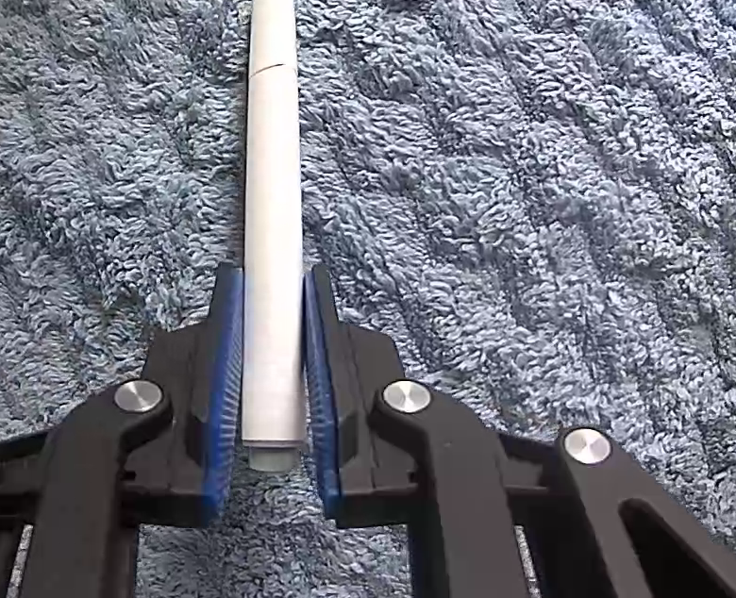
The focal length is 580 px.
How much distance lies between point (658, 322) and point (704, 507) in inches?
2.98

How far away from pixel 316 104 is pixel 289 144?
35mm

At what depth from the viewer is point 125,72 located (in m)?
0.17

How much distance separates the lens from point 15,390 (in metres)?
0.17

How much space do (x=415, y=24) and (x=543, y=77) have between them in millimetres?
46

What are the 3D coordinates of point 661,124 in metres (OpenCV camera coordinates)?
(0.103, -0.052, 0.175)

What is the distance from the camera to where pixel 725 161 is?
0.575ft

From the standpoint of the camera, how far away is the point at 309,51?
0.17 metres

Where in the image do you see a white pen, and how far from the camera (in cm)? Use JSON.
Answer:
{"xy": [271, 166], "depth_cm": 14.2}

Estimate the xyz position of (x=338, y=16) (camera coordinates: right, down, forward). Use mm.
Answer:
(-8, -92, 174)

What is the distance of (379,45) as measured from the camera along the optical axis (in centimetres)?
17.5

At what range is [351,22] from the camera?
0.573ft

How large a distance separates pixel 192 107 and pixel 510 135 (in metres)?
0.10

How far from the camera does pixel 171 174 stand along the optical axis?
0.18 m

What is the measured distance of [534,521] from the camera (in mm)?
78
